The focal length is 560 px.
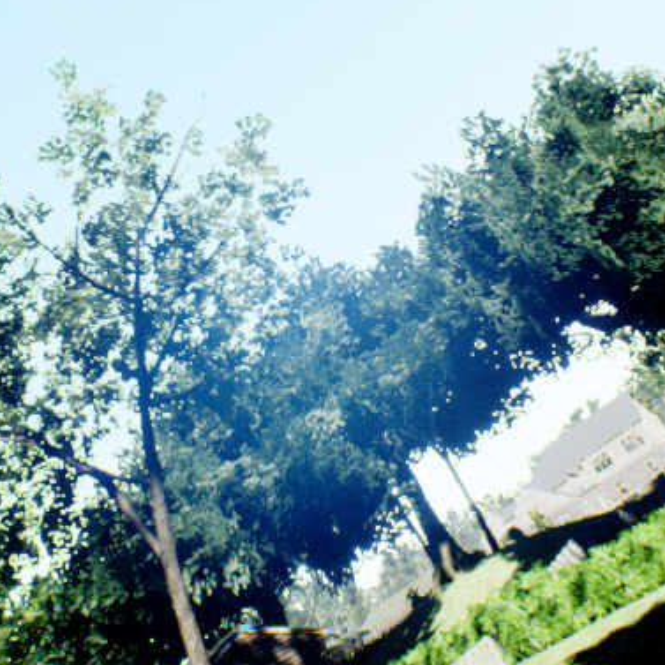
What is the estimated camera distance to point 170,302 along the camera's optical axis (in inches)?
768

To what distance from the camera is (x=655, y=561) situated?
874 inches

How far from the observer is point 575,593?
24.0 meters

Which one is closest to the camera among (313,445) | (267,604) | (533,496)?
(313,445)

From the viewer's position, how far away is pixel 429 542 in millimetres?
52940

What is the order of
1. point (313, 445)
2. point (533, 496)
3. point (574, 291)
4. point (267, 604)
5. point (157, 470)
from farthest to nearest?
point (533, 496), point (267, 604), point (313, 445), point (574, 291), point (157, 470)

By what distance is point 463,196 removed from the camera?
35979 mm

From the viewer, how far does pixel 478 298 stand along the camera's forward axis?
114 ft

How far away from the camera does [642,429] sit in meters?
77.1

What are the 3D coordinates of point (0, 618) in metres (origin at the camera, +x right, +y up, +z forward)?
(-11.39, -9.53, 21.28)

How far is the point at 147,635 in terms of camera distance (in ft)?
128

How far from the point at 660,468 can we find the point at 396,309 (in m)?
47.6

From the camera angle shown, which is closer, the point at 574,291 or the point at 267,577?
the point at 574,291

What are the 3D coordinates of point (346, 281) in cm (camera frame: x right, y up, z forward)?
(137, 519, 5308)

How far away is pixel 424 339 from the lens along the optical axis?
44.3 metres

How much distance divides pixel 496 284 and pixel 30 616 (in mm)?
38310

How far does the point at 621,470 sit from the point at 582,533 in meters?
46.6

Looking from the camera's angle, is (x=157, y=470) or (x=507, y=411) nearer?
(x=157, y=470)

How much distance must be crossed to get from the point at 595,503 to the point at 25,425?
236 feet

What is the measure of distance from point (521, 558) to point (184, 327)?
35.1 meters

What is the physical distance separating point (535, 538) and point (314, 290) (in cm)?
2880

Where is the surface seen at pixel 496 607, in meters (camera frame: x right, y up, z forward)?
(8.84, -14.35, 33.12)

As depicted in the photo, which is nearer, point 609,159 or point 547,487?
point 609,159
